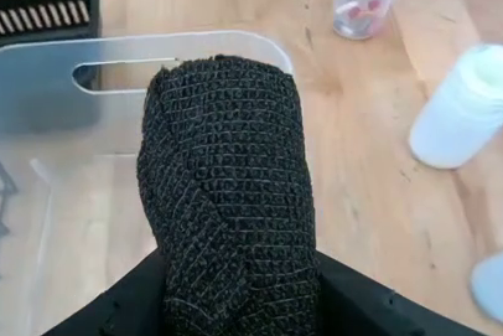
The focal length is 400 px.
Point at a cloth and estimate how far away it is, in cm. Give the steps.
Pixel: (226, 190)
Edge pixels: (157, 245), (314, 223)
Apparent span = √((314 − 157)² + (245 − 223)²) = 159 px
True span ≈ 3.3 cm
Depth = focal length × true span ÷ apparent span = 400 × 3.3 ÷ 159 = 8.3 cm
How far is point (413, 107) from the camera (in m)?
0.23
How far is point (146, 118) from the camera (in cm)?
9.4
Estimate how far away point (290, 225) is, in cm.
8.1
